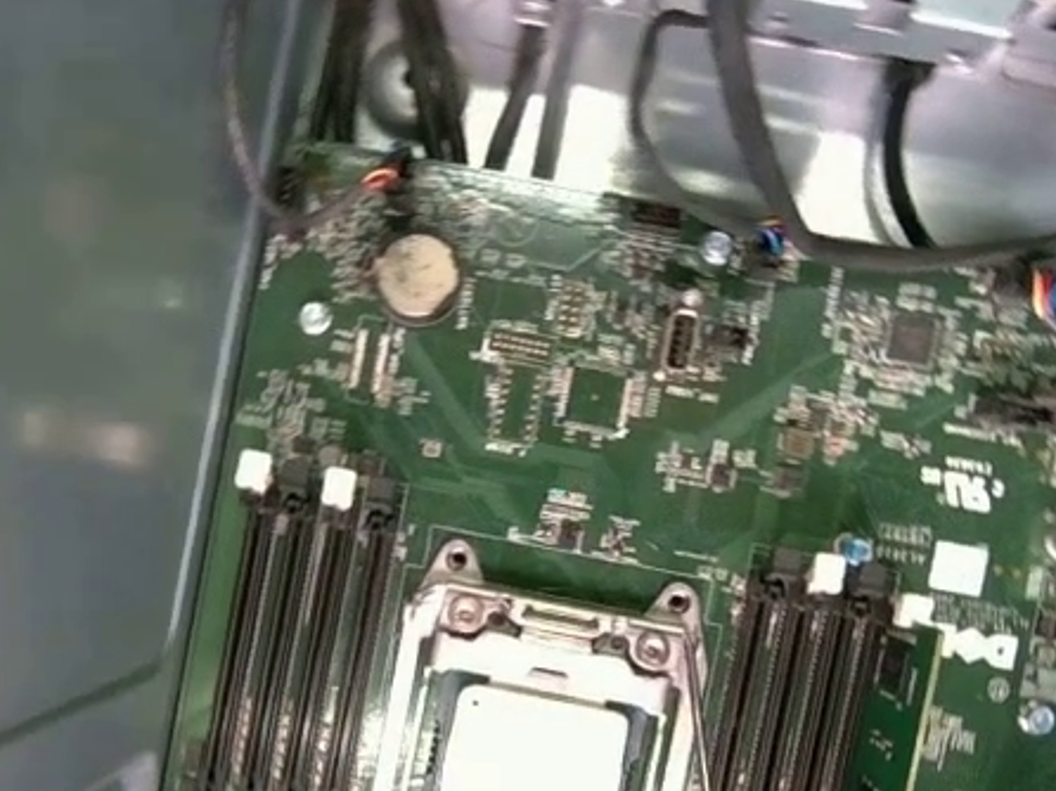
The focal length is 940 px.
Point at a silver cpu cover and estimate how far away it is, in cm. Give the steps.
Position in the image: (538, 711)
Edges: (383, 735), (686, 789)
Size in pixels = √((686 − 383)² + (789 − 735)²) = 308 px
Real size ≈ 7.7 cm
Distance = focal length × real size / size in pixels = 940 × 7.7 / 308 = 23.5 cm
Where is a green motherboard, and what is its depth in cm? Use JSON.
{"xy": [612, 396], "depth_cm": 23.3}
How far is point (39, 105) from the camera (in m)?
0.133
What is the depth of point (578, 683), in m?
0.227
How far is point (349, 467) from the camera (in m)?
0.234
